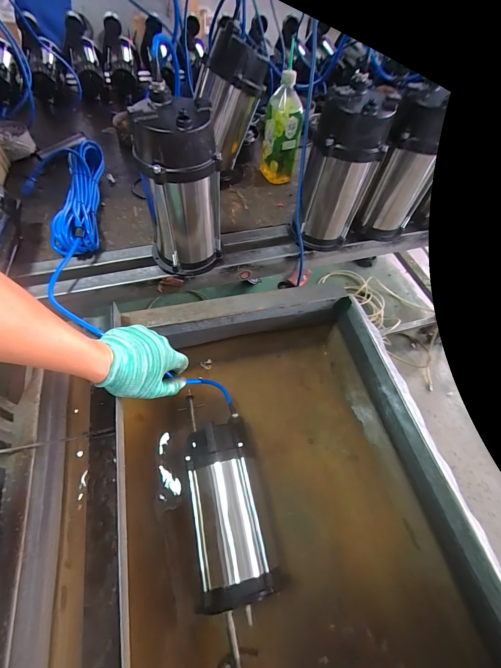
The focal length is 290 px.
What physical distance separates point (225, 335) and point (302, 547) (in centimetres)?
40.8

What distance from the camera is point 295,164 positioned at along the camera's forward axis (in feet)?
2.347

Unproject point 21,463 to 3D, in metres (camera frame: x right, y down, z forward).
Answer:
(-0.305, 0.173, 0.387)

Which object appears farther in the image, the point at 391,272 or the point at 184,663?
the point at 391,272

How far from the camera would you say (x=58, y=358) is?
0.307 metres

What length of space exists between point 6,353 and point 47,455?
0.222 meters

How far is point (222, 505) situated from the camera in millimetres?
466

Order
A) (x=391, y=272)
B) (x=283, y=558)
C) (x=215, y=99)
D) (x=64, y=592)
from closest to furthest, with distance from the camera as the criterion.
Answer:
1. (x=64, y=592)
2. (x=283, y=558)
3. (x=215, y=99)
4. (x=391, y=272)

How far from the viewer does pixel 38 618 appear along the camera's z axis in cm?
34.6

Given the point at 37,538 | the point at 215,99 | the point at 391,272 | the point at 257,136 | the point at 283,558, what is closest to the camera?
the point at 37,538

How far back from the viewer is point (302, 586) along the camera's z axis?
1.582 ft

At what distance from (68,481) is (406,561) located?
571 mm

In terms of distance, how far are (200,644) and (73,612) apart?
0.187 metres

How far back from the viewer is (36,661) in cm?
33.3

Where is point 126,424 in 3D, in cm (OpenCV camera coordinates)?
(-24.4, 18.0, 57.5)

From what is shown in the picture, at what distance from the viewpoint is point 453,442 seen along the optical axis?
1165 millimetres

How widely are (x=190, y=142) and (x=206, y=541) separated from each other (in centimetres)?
57.2

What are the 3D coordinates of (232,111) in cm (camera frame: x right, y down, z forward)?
(-3.9, -47.7, 62.6)

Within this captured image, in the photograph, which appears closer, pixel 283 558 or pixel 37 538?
pixel 37 538

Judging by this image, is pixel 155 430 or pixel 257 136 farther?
pixel 257 136

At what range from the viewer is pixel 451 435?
1184 millimetres

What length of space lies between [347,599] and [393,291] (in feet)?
4.665

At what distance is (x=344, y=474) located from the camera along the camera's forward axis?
1.851 ft
